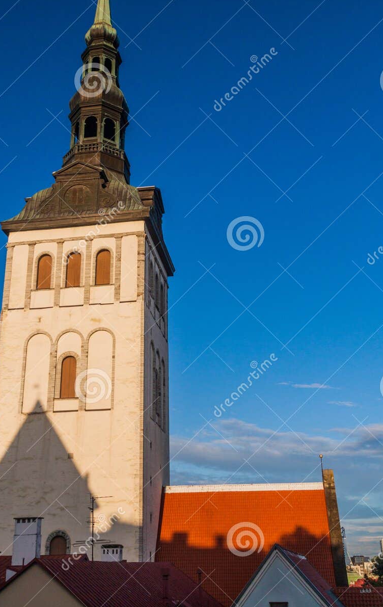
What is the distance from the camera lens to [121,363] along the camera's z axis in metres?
31.5

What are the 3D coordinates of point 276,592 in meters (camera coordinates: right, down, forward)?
(1.96, 6.67, 15.48)

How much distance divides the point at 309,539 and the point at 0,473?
563 inches

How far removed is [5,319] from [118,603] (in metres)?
19.2

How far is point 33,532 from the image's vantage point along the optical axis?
21.0 m

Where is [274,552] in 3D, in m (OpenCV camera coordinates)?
(1.94, 5.84, 15.80)

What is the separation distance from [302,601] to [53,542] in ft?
52.5

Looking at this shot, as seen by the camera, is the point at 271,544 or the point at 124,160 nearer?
the point at 271,544

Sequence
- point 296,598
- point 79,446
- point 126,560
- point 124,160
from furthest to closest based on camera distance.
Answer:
point 124,160
point 79,446
point 126,560
point 296,598

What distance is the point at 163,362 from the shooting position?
120 feet

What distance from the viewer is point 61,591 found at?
1526cm

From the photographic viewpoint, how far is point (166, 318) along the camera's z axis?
38.5 meters

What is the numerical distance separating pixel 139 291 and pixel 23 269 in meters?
6.28

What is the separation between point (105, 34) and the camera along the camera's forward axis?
40466 mm

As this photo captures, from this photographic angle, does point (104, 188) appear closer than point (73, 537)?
No

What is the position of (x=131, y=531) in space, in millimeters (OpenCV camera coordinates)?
(-2562, 9667, 28362)

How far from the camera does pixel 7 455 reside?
99.7 ft

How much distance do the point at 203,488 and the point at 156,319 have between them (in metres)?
9.00

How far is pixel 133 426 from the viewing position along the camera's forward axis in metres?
30.2

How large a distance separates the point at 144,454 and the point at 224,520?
5282mm

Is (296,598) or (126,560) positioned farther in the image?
(126,560)

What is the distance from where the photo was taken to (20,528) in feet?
69.9

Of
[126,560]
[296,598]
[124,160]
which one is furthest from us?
[124,160]
